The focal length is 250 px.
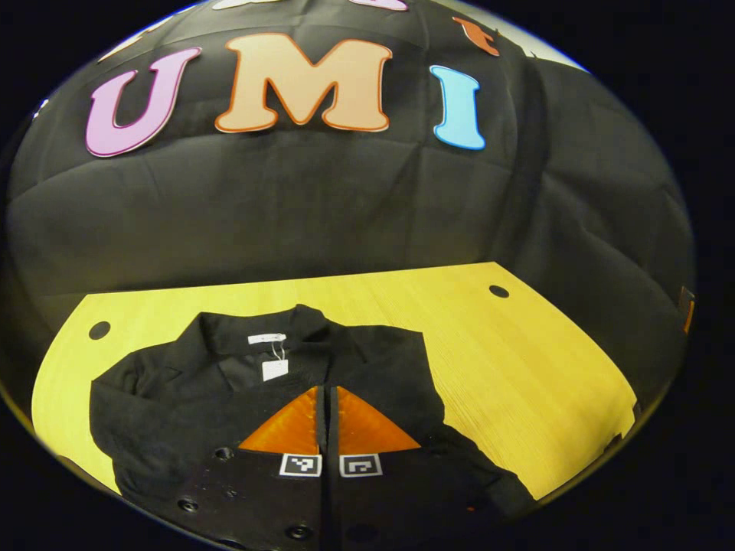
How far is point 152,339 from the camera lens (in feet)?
0.836

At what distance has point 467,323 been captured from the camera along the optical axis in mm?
408

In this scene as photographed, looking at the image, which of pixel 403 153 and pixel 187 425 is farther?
pixel 403 153

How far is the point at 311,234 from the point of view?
1.631 feet

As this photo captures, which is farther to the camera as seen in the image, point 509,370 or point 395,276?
point 395,276

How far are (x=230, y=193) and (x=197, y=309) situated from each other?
0.842 ft

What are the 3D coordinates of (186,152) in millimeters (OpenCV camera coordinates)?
(-321, -264, 298)

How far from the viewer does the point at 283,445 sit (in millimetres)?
72

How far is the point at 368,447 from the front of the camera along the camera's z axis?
0.250ft

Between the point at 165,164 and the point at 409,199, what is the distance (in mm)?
532

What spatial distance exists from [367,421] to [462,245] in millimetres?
652

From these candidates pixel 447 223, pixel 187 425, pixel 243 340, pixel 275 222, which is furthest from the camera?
pixel 447 223

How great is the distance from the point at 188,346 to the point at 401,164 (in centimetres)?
55.1

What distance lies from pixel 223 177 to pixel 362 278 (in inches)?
14.52

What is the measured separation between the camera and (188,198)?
0.350 m

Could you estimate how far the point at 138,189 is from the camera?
0.283 metres

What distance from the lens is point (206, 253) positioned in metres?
0.424

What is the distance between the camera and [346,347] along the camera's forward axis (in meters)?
0.303

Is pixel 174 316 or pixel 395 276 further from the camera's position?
pixel 395 276

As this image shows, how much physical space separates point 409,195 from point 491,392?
47.4 cm

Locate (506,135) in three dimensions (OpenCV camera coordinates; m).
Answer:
(0.416, -0.442, 0.496)

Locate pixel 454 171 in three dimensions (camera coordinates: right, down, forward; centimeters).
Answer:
(22.7, -29.1, 53.3)

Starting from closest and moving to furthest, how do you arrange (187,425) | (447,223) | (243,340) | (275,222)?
(187,425)
(243,340)
(275,222)
(447,223)
